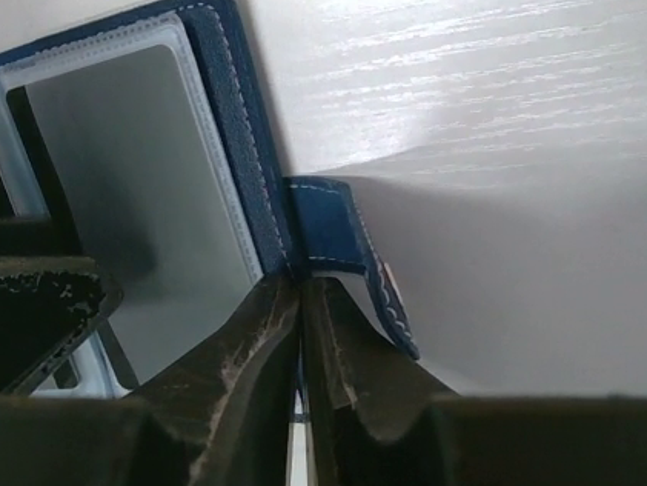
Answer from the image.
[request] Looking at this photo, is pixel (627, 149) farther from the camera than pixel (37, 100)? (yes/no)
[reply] no
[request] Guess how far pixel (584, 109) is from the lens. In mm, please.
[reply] 113 millimetres
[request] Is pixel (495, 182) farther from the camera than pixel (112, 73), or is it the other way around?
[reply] pixel (112, 73)
